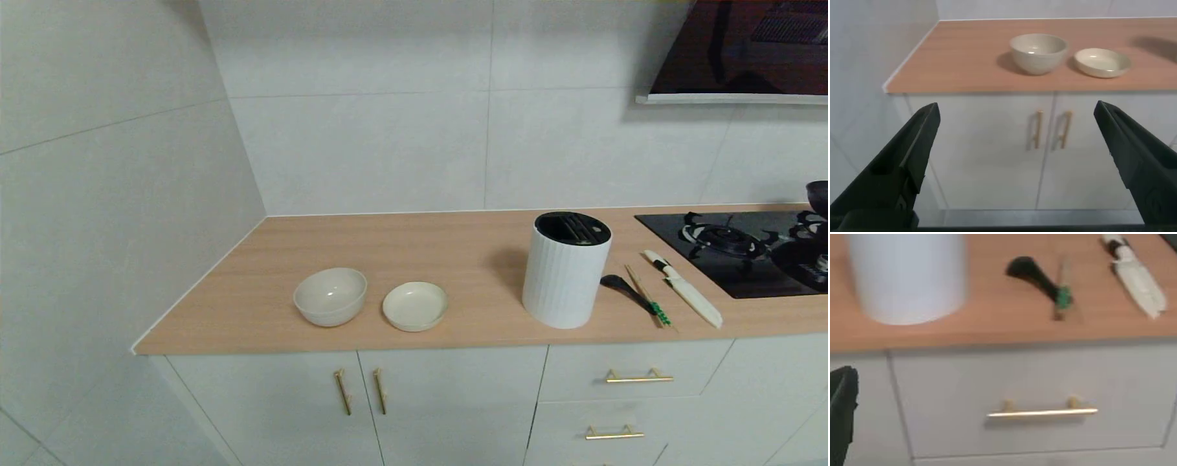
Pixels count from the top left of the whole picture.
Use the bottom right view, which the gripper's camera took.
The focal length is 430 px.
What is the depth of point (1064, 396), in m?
0.53
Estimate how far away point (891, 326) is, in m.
0.46
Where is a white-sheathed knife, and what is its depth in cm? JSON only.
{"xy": [1131, 274], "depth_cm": 52.1}
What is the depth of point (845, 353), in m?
0.47
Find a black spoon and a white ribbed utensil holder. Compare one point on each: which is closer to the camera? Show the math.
Black spoon: pixel (1030, 274), depth ≈ 52.2 cm
White ribbed utensil holder: pixel (900, 236), depth ≈ 40.4 cm
Compare the depths: 40.4 < 52.2
Answer: white ribbed utensil holder
